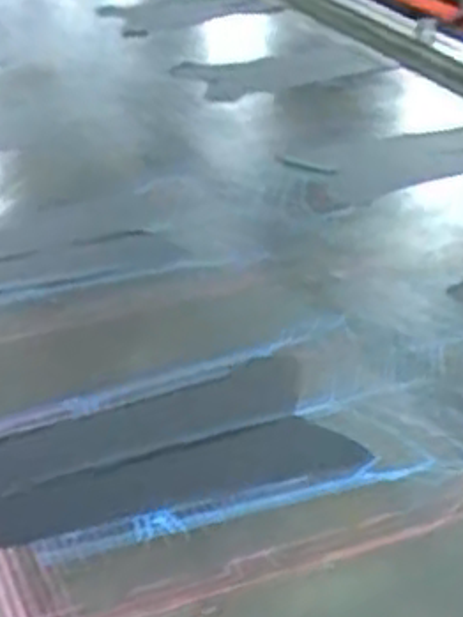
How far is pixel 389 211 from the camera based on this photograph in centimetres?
171.6

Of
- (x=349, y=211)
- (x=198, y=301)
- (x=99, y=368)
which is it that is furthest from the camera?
(x=349, y=211)

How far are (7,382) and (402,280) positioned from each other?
0.589 metres

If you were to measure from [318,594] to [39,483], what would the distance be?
34.3 centimetres

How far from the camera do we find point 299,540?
1.034 metres

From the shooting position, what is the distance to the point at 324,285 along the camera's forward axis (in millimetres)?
1498

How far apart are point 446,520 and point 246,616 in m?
0.215

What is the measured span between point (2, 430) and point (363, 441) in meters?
0.412

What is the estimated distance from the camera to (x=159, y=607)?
937 millimetres

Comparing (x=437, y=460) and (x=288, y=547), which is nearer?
(x=288, y=547)

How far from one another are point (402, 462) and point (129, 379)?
0.334 meters

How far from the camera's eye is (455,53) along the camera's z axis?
8.575 ft

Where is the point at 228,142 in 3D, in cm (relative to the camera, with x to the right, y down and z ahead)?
(-0.7, -33.3, 218.8)

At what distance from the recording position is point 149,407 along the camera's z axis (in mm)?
1224

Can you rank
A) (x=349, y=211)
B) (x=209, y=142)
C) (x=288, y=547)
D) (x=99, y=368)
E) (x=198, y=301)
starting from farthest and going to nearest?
(x=209, y=142), (x=349, y=211), (x=198, y=301), (x=99, y=368), (x=288, y=547)

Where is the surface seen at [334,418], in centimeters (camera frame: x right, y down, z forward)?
(11.6, 12.4, 120.5)

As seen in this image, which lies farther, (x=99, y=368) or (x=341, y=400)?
(x=99, y=368)

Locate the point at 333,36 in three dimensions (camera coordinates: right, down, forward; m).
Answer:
(0.264, -0.711, 2.884)

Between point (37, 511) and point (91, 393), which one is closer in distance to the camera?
point (37, 511)

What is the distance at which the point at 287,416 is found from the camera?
1.200 meters

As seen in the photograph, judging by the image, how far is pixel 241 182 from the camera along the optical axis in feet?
6.509

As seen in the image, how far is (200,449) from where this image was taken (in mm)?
1160

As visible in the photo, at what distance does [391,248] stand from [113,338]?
476mm
